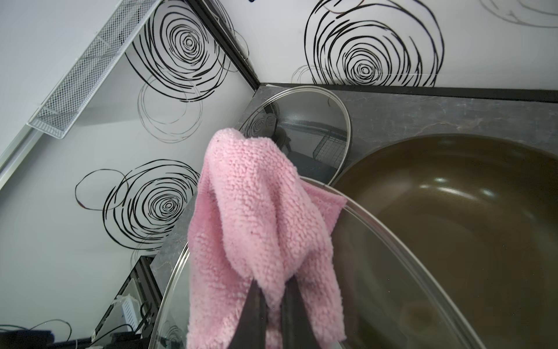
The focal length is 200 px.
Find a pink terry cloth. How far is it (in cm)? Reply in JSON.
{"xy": [264, 220], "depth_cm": 8.2}
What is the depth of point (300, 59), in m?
0.576
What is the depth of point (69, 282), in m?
0.562
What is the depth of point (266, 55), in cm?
65.2
